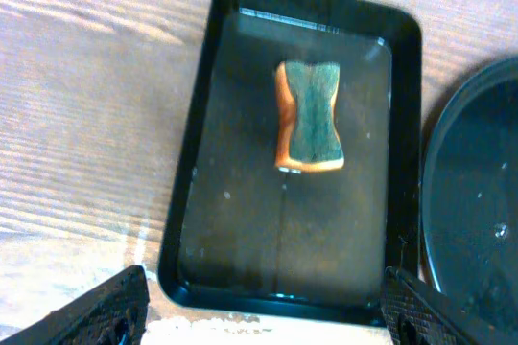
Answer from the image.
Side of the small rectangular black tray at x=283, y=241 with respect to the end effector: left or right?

right

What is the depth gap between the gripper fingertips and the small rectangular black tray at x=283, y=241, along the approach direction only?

roughly 5.3 in

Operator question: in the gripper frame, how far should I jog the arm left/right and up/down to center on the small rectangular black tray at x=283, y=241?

right: 0.6 in, down: 3.6 in

